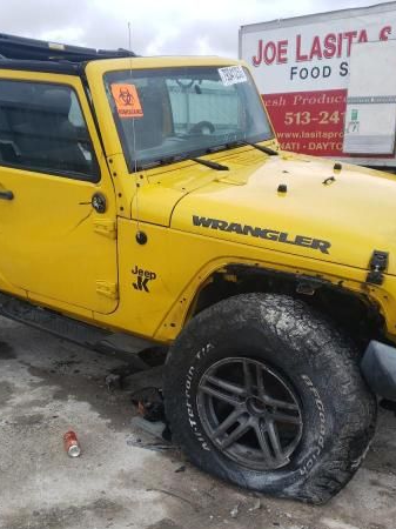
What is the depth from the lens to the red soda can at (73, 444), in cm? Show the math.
Edge pixels: (67, 430), (75, 457)
Physical span parallel to the image plane ≈ 15.5 cm
Span in pixels = √((75 − 67)² + (457 − 430)²) = 28 px
Focal length ≈ 620 px
Depth = focal length × physical span ÷ span in pixels = 620 × 15.5 ÷ 28 = 343.2 cm
